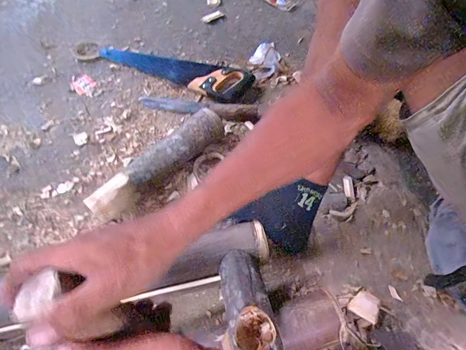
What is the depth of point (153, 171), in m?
0.625
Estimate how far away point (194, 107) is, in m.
0.769
